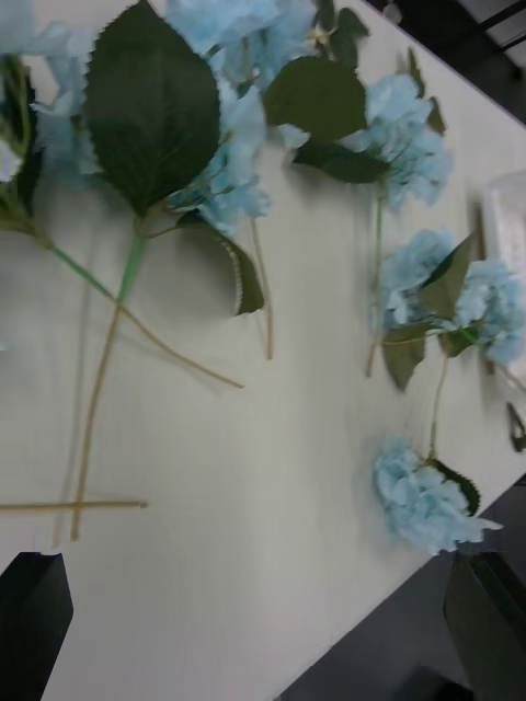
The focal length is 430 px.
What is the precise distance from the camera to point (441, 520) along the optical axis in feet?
1.513

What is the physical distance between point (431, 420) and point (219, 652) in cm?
39.7

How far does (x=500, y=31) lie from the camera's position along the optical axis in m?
2.830

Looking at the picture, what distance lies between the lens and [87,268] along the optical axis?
0.939 ft

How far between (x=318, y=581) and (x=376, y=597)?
11.5cm

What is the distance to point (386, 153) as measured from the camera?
1.504 ft

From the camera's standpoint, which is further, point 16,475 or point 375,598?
point 375,598

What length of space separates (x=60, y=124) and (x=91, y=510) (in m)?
0.240

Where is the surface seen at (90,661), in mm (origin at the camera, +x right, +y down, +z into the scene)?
(-110, 202, 276)

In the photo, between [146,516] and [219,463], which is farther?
[219,463]

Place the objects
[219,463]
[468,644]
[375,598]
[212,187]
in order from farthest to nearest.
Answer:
[375,598], [219,463], [212,187], [468,644]

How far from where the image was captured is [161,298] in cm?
32.3

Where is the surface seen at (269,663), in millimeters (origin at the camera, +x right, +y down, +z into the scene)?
(7, 278, 377)

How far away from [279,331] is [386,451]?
20.1cm

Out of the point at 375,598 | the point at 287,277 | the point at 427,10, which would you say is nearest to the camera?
the point at 287,277

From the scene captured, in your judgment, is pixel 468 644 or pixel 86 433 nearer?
pixel 468 644

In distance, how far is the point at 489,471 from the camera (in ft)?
2.382

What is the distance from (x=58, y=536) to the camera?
26.7 centimetres

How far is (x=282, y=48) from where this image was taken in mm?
302

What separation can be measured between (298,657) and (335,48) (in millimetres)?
637

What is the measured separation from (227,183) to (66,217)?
112 mm

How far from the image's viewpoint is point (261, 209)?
335 millimetres

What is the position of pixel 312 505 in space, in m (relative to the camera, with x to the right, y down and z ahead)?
(0.052, 0.153, 0.425)
